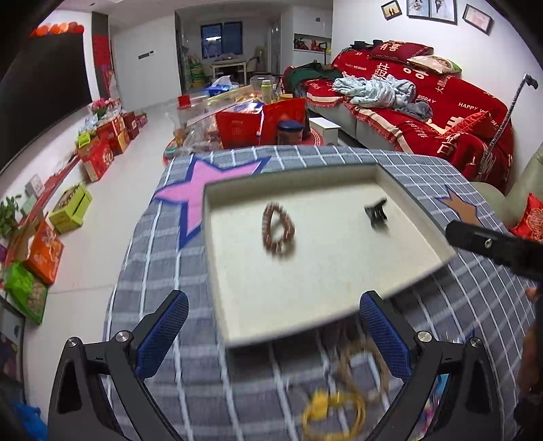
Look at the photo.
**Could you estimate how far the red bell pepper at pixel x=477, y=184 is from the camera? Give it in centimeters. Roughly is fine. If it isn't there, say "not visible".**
not visible

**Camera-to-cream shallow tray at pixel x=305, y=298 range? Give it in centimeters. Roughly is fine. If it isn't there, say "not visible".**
20

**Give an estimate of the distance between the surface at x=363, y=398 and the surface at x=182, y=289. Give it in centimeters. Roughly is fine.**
21

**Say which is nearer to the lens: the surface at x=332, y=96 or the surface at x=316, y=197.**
surface at x=316, y=197

